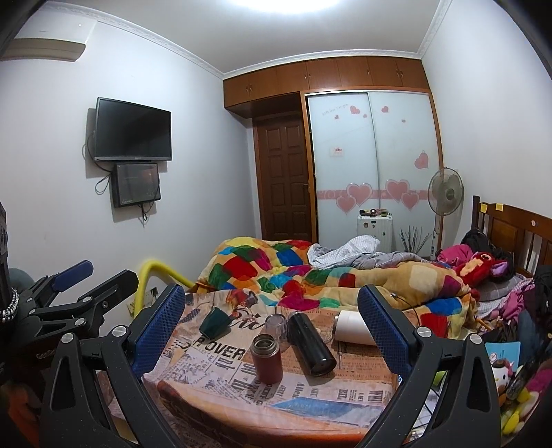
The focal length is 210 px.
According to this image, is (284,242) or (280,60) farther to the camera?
(280,60)

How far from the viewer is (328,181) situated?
7.417 feet

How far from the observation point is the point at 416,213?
192.4cm

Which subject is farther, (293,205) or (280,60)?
(293,205)

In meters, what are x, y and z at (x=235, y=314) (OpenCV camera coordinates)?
(-0.130, 0.335, 0.771)

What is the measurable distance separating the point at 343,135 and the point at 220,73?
5.806 ft

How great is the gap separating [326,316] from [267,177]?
8.775 feet

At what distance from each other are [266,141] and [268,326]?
2.96m

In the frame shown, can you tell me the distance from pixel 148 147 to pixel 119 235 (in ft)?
2.21

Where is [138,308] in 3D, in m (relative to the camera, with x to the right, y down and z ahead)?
(-0.915, 0.567, 1.211)

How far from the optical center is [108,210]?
111.3 centimetres

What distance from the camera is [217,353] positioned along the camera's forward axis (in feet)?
1.64

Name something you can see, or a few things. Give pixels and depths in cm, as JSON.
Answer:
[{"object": "quilt", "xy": [311, 272], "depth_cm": 107.5}]

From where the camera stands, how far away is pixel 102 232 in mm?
1071

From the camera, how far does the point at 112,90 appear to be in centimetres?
97.8

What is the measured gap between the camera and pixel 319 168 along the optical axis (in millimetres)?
2262

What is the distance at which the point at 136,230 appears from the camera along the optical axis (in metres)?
1.35

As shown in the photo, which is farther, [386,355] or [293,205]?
[293,205]
